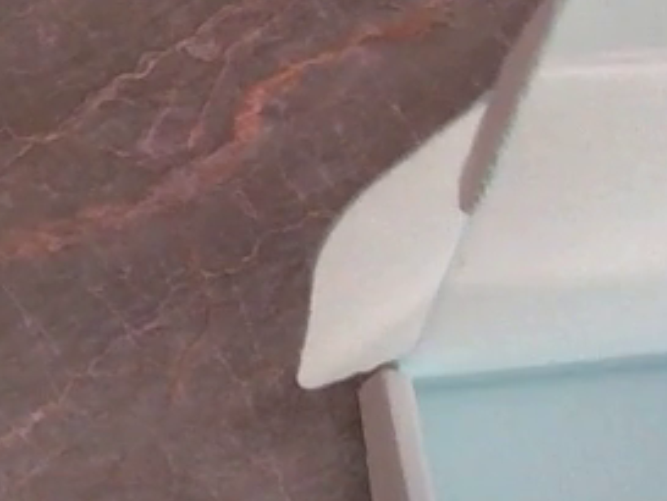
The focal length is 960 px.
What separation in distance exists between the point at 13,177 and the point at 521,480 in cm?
17.1

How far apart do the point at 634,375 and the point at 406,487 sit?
9.4 centimetres

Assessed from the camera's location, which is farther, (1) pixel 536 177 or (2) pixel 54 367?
(2) pixel 54 367

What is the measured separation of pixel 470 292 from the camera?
214 mm

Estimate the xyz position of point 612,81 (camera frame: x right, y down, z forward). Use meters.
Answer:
(0.044, -0.027, 0.157)

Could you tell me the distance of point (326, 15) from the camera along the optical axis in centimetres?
31.0

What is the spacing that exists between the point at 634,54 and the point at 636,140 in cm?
2.6

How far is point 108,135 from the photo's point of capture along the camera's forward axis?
28.7 cm

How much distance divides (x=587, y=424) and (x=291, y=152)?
11.7 centimetres

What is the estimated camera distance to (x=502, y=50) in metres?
0.317

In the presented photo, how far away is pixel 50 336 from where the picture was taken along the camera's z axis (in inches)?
10.48

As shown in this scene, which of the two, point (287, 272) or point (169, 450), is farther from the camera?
point (287, 272)

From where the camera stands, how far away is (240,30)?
304mm

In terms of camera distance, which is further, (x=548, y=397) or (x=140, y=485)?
(x=548, y=397)

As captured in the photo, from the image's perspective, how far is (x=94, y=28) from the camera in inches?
11.67

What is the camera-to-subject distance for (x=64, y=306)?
0.269m

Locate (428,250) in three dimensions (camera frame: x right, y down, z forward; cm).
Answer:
(1.8, 0.0, 19.1)
